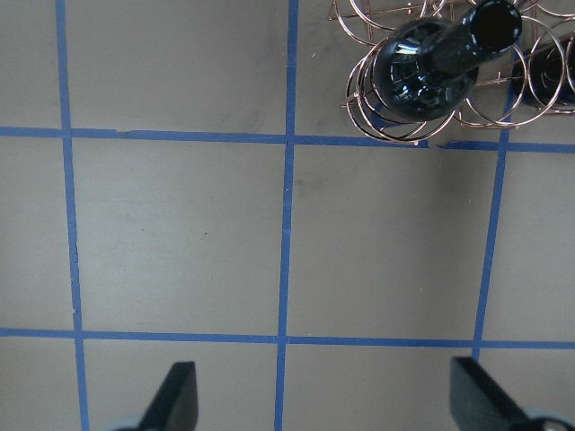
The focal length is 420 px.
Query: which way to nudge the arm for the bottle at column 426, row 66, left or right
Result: The bottle at column 426, row 66? right.
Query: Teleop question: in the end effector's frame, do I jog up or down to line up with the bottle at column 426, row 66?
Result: Shift up.
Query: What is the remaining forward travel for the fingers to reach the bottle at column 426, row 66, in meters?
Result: Around 0.119 meters forward.
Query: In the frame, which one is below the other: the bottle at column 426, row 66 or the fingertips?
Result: In the frame, the fingertips are below the bottle at column 426, row 66.
